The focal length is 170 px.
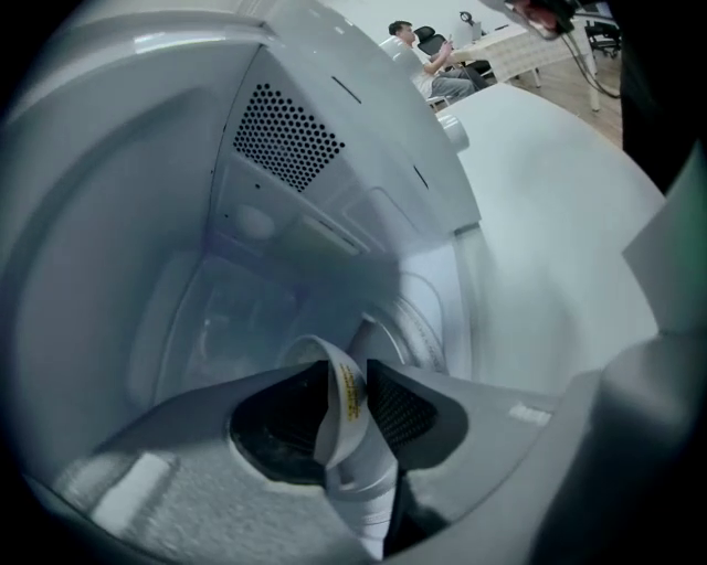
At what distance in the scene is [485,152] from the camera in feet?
0.640

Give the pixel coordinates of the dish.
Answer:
(330,432)
